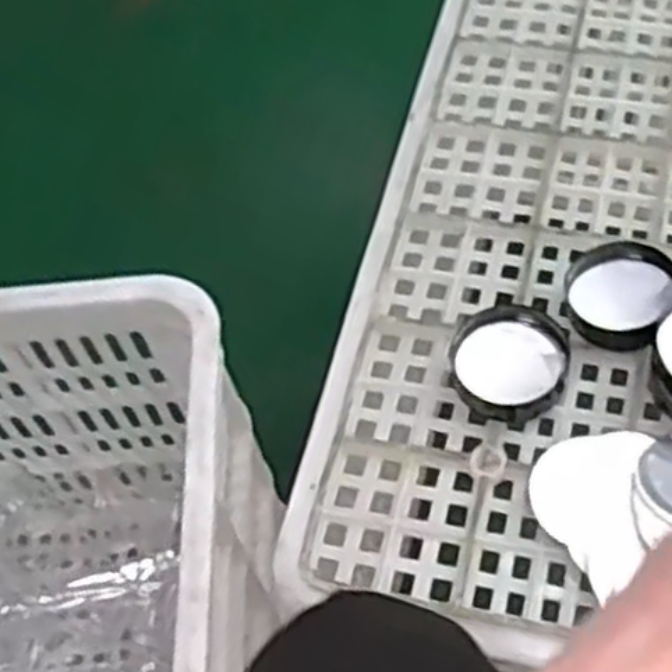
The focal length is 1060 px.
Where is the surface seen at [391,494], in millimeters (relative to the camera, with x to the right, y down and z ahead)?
(29, 84, 557)

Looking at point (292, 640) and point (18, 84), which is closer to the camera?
point (292, 640)

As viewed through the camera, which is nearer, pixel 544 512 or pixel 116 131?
pixel 544 512

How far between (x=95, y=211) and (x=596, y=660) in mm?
1989

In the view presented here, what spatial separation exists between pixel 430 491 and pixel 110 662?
40.5cm

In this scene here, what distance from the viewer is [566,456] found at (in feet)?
1.777

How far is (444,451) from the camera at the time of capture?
22.19 inches

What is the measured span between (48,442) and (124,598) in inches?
5.47

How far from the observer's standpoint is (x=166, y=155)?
2218 millimetres

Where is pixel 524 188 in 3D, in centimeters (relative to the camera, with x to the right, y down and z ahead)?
(11.8, -9.2, 65.6)

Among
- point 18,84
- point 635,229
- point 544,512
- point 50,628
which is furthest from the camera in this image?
point 18,84

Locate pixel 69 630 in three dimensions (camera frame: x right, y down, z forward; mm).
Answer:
(-206, 230, 844)

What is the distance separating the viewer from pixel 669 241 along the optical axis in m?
0.622

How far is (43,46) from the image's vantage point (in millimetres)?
2032

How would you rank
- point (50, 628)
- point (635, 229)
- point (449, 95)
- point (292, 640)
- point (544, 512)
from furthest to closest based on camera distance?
point (50, 628) → point (449, 95) → point (635, 229) → point (544, 512) → point (292, 640)

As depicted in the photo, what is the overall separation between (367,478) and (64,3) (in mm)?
1675

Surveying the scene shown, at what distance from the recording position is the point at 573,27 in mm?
724

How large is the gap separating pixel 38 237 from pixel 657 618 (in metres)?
2.013

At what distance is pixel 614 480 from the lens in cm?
52.7

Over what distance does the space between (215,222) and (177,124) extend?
213 mm

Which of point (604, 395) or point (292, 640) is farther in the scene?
point (604, 395)

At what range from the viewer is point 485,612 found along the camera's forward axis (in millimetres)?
518

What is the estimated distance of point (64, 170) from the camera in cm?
213.7
